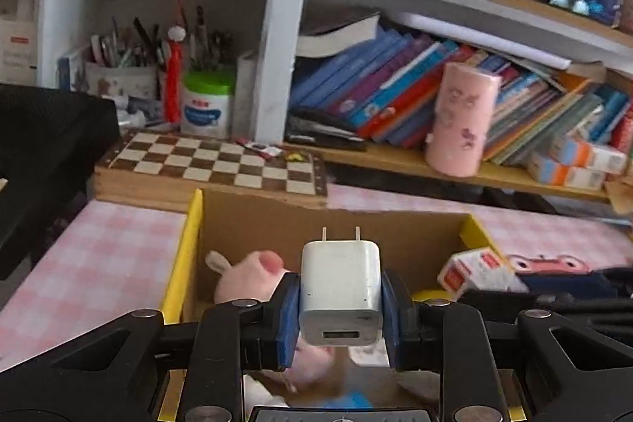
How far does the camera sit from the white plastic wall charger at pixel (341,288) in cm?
12.3 centimetres
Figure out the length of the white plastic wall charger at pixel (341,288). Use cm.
3.2 centimetres
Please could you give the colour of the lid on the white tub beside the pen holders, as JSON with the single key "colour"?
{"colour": "green"}
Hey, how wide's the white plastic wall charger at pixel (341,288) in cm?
2.2 centimetres
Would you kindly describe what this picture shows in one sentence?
A gripper holds a white plug-in charger above an open cardboard box containing a pink plush toy and other items, with a checkered board and a shelf of books behind it.
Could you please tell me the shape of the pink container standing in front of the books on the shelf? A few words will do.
A tall cylinder
